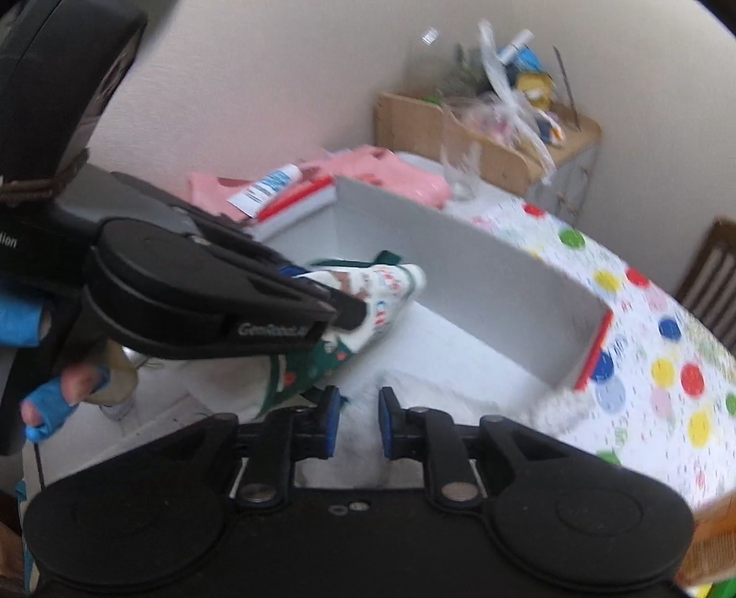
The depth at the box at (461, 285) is twelve inches.
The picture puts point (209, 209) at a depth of seventeen inches.
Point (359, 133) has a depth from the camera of twenty-five inches.
